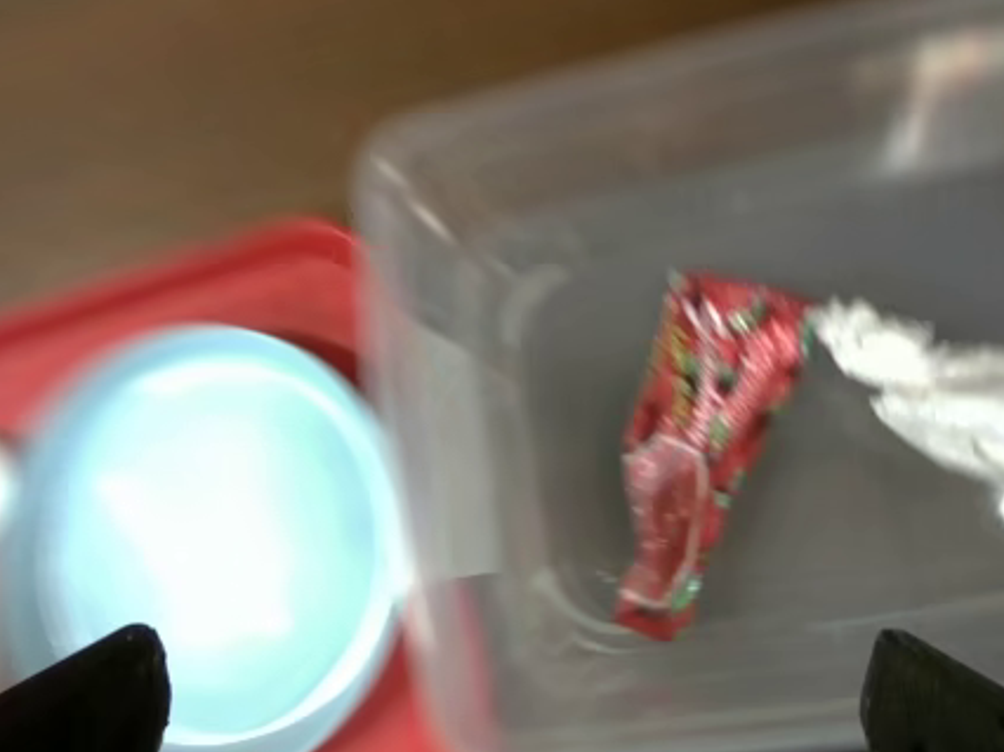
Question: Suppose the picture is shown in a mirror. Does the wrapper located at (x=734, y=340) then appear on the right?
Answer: No.

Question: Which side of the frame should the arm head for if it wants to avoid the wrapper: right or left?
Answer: Left.

